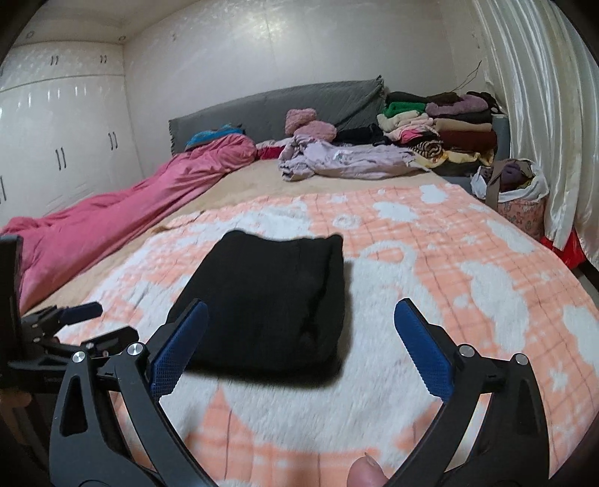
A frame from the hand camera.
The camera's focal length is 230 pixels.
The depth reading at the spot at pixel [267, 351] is 7.4 inches.
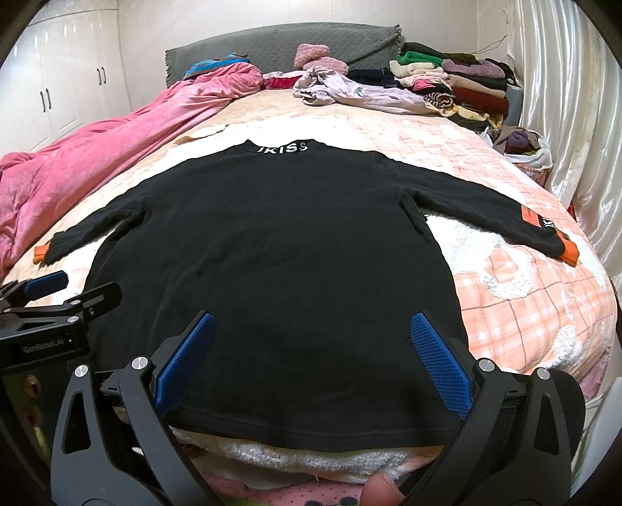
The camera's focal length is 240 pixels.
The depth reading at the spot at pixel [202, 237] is 10.0 inches.
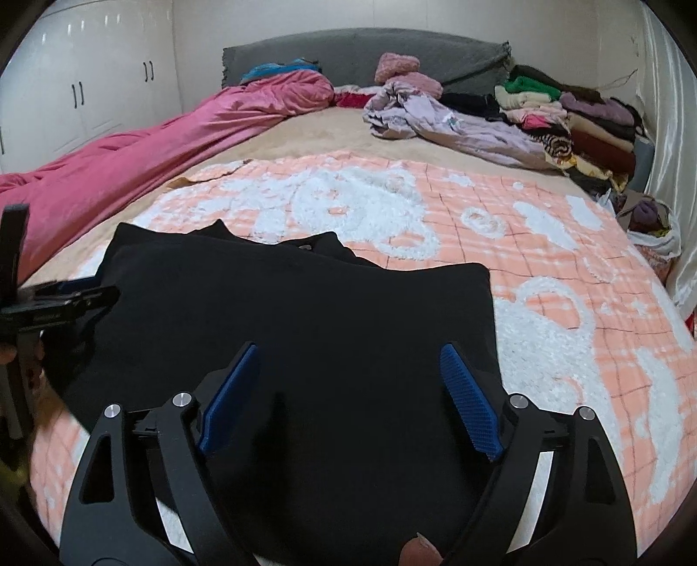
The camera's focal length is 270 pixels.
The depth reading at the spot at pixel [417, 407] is 5.1 inches.
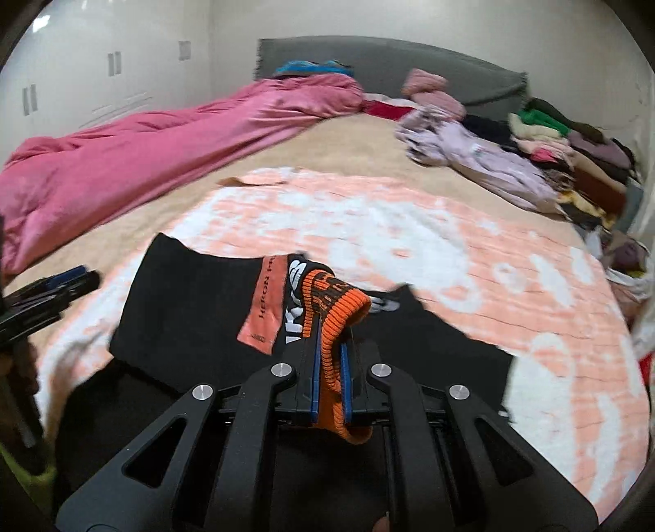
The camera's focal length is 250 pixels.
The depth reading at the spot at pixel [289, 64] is 59.4 inches.
